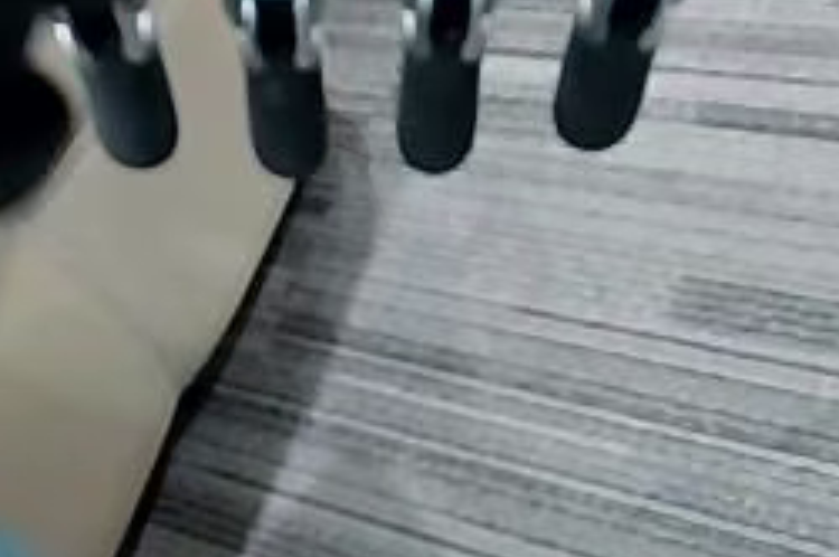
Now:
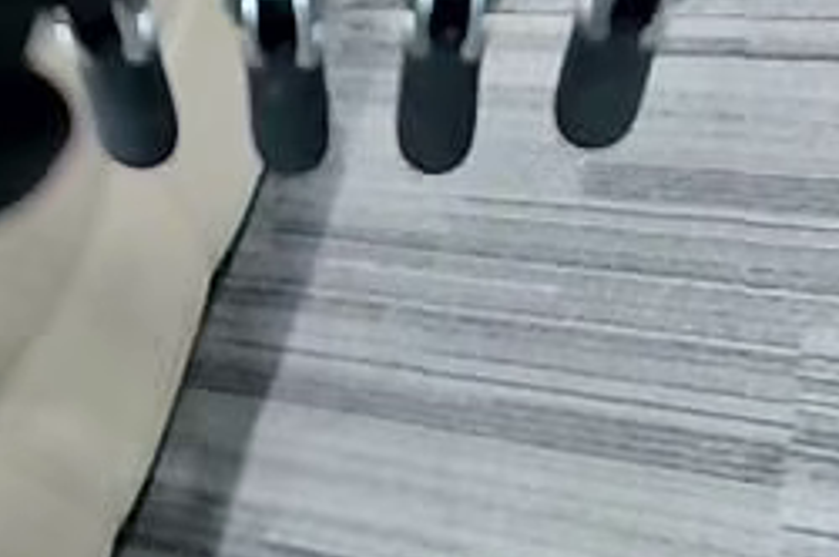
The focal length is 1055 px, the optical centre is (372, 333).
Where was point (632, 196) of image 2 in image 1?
[742, 330]
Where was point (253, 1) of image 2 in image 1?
on the gripper
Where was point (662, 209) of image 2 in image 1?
[782, 353]
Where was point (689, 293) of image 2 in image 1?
[811, 479]
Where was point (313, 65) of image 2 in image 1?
on the gripper
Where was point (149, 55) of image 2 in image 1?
on the gripper
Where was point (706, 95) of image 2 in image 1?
out of view
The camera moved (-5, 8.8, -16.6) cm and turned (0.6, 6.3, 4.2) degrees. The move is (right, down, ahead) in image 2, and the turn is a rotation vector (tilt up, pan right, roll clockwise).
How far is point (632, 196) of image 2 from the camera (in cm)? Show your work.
In image 1: (742, 330)
Lens distortion: small
Corrected for the turn = (742, 330) rotated by (-0.6, -6.3, -4.2) degrees = (615, 319)
Shift in y = 319 - 196 = 123 px
Pixels from centre = 319 - 333 = -14 px
Depth = (focal length × move down - pixels from centre × move ahead) / shift = (1055 × 8.8 - (-14) × (-16.6)) / 123 = (9284 - 232.4) / 123 = 9051.6 / 123 = 73.6 cm
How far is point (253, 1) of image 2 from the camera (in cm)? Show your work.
In image 1: it moves with the camera, so can't triangulate
Depth by eye ≈ 15.0 cm
